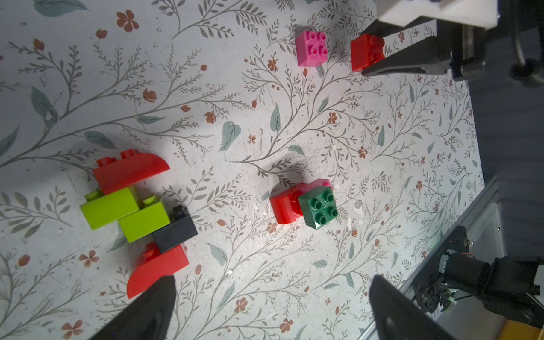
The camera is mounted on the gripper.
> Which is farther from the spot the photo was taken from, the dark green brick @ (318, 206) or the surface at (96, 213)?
the dark green brick @ (318, 206)
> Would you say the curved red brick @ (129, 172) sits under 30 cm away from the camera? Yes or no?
yes
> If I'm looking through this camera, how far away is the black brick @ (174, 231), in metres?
0.167 m
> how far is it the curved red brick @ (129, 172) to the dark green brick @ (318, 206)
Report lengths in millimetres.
167 mm
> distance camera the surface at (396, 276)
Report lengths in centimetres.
35.7 cm
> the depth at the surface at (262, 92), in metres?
0.233 m
